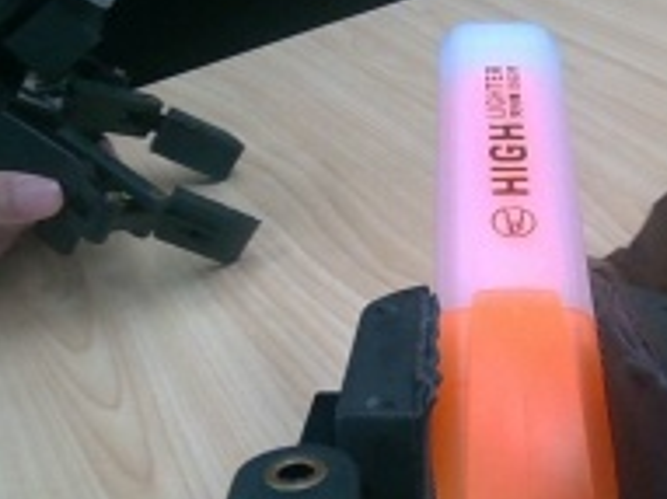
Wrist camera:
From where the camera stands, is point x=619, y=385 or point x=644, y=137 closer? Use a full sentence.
Of point x=644, y=137 and point x=619, y=385, the one nearer the lens is point x=619, y=385.

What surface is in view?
It is a light wood-grain tabletop.

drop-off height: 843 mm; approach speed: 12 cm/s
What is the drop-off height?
843 mm

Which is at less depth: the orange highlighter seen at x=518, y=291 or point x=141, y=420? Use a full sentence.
Weighing the orange highlighter seen at x=518, y=291 against point x=141, y=420 for camera distance, the nearer is the orange highlighter seen at x=518, y=291.

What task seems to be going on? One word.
Grasping

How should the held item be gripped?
Hold it firmly around its lower part without squeezing too hard.

